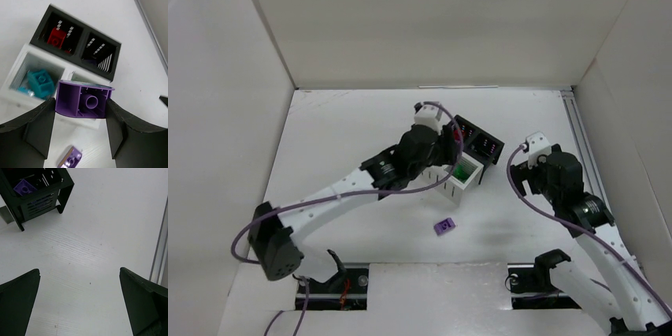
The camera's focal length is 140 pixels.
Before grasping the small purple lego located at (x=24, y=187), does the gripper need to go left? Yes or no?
yes
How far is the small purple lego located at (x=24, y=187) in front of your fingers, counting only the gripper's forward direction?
about 20.4cm
